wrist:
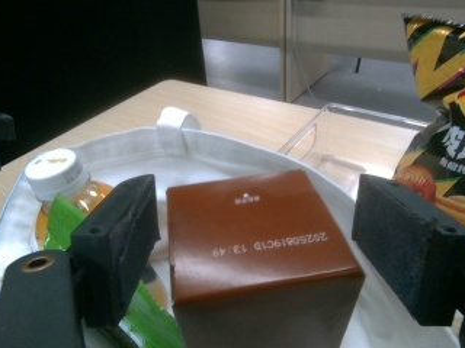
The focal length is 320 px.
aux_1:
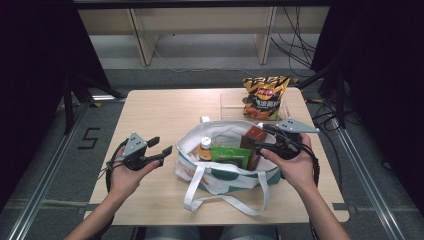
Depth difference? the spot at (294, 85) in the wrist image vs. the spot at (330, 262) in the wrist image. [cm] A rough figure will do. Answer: 174
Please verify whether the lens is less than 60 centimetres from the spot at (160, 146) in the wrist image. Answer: Yes.
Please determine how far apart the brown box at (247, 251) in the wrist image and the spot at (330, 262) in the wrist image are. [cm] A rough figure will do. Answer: 2
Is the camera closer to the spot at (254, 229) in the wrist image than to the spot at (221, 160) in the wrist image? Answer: Yes.
